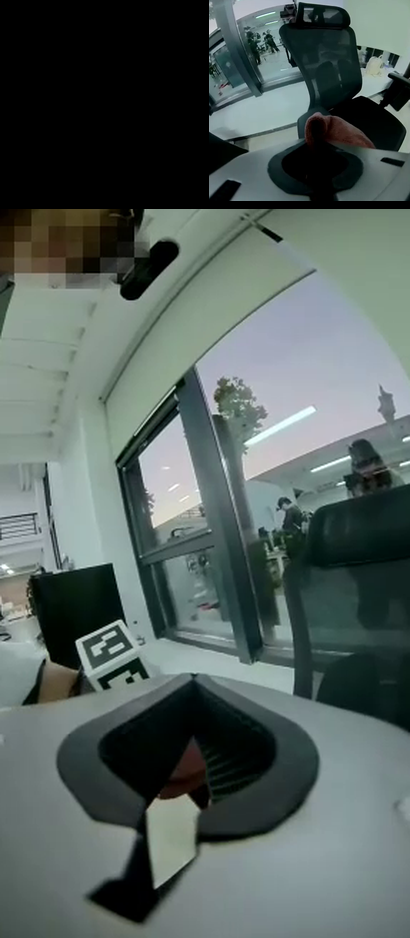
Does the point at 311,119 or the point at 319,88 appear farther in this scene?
the point at 319,88

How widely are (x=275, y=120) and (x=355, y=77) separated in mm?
851

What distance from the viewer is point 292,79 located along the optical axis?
2.488ft

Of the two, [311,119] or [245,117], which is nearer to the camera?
[311,119]

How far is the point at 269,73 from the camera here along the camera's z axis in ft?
2.419

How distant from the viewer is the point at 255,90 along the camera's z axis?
2.127ft

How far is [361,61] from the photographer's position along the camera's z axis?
3.380ft

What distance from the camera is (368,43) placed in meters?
0.557

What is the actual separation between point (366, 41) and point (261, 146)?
5.380ft

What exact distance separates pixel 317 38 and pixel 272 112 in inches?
29.01

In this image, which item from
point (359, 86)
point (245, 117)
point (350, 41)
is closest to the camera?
point (350, 41)

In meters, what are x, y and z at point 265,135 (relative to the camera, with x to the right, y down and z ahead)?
(-0.542, 0.433, 0.804)

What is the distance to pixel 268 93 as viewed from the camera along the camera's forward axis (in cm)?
72.6

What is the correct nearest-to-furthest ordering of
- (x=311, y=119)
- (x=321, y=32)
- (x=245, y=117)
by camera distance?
1. (x=311, y=119)
2. (x=321, y=32)
3. (x=245, y=117)

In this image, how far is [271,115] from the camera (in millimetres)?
727

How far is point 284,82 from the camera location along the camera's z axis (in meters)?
0.744

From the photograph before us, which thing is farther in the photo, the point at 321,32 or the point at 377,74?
the point at 377,74

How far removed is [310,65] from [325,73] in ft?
0.321

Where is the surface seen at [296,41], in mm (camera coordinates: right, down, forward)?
(-66, -294, 316)

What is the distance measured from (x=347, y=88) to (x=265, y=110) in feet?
2.503

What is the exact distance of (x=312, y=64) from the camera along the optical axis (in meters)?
0.376

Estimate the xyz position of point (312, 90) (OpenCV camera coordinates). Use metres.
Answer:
(0.019, -0.057, 0.403)

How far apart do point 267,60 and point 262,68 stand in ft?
0.339
